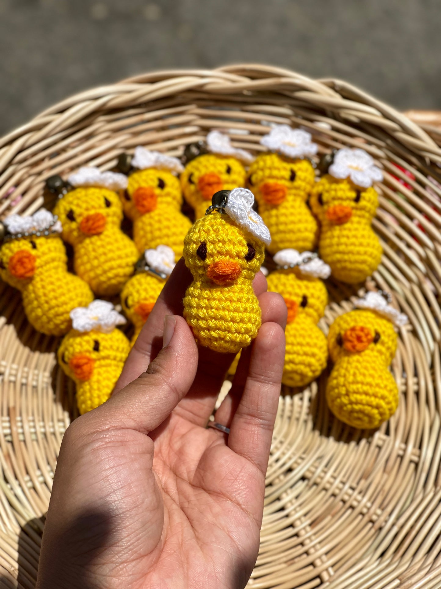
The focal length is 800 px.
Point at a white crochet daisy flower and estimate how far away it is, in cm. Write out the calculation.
Location: (98, 178)
Opposite edges: (69, 176), (127, 181)
Span in the image = sqrt((127 - 69)^2 + (181 - 176)^2) = 58 px
Actual span ≈ 3.0 cm
Depth = focal length * actual span / span in the image = 800 * 3.0 / 58 = 41.4 cm
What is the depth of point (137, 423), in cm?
31.5
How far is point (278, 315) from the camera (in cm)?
35.0
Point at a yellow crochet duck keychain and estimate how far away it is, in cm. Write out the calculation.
Location: (224, 271)
Opposite edges: (218, 350), (232, 190)
Span in the image = sqrt((232 - 218)^2 + (350 - 190)^2) = 161 px
Actual span ≈ 6.5 cm
Depth = focal length * actual span / span in the image = 800 * 6.5 / 161 = 32.3 cm
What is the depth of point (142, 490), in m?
0.312
